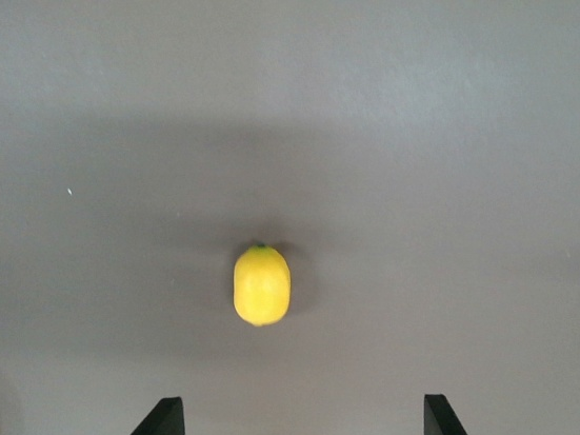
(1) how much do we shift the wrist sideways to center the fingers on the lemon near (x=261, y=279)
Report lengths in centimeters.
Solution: left by 5.9 centimeters
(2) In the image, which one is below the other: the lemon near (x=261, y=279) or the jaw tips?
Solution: the jaw tips
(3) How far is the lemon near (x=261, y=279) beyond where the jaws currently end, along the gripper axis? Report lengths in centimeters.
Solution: around 26.5 centimeters
